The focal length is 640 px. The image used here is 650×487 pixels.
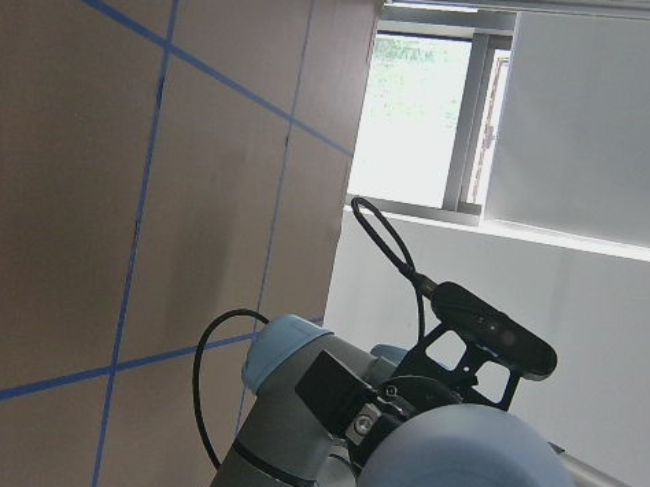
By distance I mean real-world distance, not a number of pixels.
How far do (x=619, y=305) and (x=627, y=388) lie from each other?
0.305m

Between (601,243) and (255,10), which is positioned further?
(601,243)

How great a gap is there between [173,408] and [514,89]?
201.7 cm

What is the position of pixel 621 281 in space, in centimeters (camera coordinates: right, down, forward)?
(108.4, 14.0, 228.2)

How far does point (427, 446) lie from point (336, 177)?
1187 mm

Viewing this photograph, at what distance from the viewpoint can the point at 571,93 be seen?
241.8 cm

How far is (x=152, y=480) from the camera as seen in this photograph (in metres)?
0.922

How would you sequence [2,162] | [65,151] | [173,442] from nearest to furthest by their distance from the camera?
[2,162] < [65,151] < [173,442]

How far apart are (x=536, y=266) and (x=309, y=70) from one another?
1523 mm

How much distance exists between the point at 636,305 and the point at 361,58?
1472 mm

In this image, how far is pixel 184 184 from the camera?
864 millimetres

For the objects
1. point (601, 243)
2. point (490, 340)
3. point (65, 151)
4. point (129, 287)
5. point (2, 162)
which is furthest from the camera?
point (601, 243)

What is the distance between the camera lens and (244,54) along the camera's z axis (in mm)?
957

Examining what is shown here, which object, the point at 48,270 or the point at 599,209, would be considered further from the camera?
the point at 599,209

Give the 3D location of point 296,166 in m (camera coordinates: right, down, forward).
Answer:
(-0.053, -0.145, 1.214)

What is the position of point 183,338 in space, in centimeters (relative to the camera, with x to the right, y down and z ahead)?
(-20.6, 13.8, 93.1)

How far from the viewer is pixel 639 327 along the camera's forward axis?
2.251 metres

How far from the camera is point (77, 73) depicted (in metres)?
0.649

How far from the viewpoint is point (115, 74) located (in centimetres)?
70.3

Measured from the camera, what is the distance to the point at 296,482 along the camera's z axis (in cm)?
46.9

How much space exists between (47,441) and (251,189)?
0.503 meters

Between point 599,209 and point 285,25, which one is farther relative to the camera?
point 599,209

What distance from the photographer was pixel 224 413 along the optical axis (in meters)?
1.110
